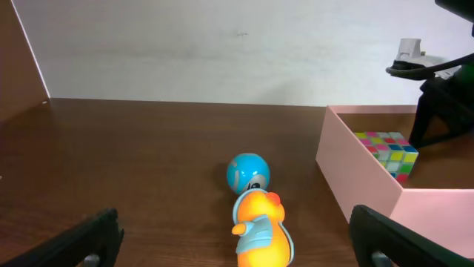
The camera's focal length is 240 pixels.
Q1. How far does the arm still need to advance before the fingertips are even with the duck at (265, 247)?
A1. 82 millimetres

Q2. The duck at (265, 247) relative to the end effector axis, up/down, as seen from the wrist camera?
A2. 119 millimetres down

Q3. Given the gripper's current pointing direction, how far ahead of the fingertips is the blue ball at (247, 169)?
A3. 191 millimetres

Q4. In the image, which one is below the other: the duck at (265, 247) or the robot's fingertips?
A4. the duck at (265, 247)

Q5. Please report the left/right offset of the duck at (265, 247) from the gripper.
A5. 26 millimetres right

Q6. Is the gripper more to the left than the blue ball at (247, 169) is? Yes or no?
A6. yes

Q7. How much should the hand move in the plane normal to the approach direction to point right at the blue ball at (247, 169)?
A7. 13 millimetres right; 107 millimetres down

